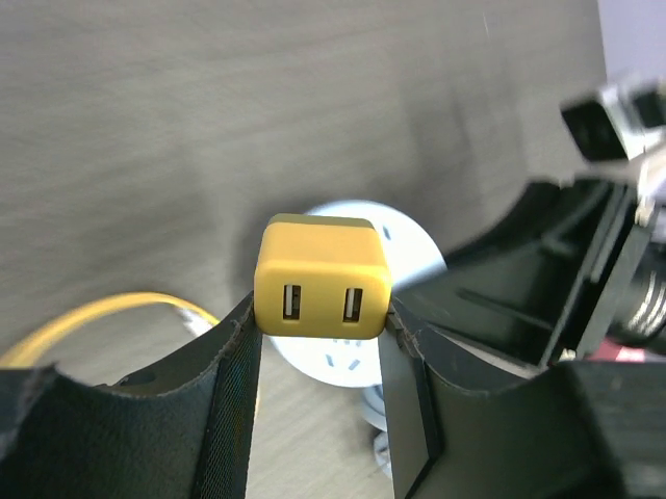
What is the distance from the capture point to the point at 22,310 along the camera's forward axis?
181 mm

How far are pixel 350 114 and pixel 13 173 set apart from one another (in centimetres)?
18.2

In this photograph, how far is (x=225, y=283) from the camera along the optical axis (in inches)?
8.97

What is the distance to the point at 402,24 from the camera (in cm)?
28.1

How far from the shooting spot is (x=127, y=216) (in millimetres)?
201

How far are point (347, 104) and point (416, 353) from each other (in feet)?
0.681

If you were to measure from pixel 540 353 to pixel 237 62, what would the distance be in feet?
0.722

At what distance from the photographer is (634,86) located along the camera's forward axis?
0.207 meters

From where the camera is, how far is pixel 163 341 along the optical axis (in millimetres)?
213

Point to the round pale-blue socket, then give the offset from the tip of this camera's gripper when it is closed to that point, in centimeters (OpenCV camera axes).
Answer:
[408, 248], offset (4.2, -2.0, 6.5)

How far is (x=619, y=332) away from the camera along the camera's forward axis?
0.213 m

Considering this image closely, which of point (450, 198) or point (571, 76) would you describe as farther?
point (571, 76)

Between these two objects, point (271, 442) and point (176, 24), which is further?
point (271, 442)

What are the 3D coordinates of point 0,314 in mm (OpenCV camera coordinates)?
(-146, 28, 177)

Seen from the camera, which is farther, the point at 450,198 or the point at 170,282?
the point at 450,198

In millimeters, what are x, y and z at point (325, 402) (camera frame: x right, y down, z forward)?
(-6, 99, 266)

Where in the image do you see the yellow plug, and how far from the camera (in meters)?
(324, 279), 0.120 meters

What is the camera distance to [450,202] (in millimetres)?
314

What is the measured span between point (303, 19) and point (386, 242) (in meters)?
0.146
